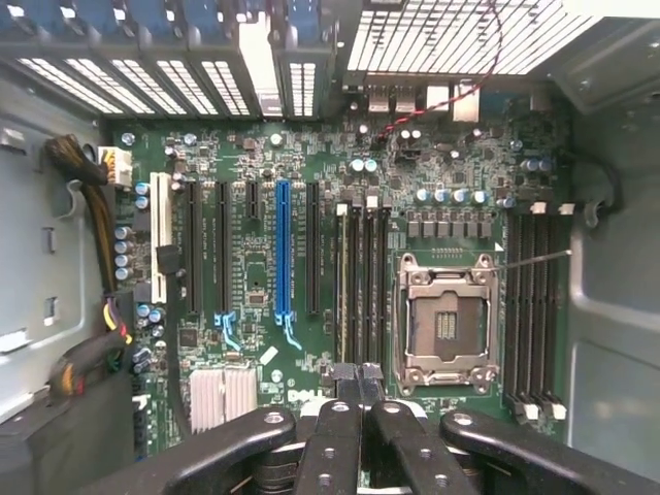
the spot at pixel (x=19, y=60) depth from viewpoint - 18 centimeters
the spot at pixel (x=418, y=319) z-depth - 29 centimeters
estimated depth of the spot at pixel (x=548, y=145) - 29 centimeters
